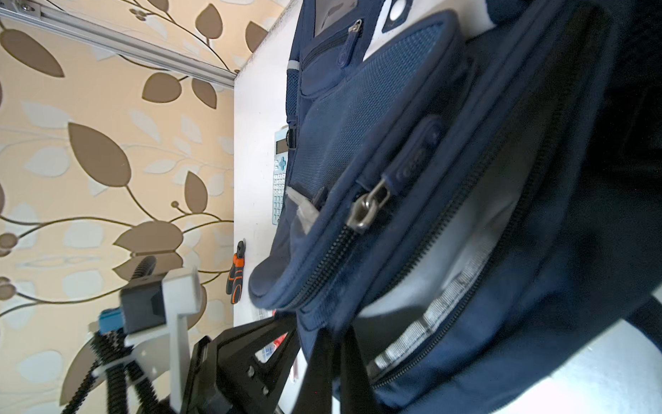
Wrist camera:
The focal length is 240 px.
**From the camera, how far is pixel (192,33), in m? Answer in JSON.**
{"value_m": 0.564}

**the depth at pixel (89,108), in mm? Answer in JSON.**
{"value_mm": 548}

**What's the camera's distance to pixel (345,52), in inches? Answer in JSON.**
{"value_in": 8.9}

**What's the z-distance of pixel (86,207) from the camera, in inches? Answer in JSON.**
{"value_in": 21.3}

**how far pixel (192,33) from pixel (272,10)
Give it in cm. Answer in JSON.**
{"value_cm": 21.8}

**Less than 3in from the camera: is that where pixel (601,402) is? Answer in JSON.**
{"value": false}

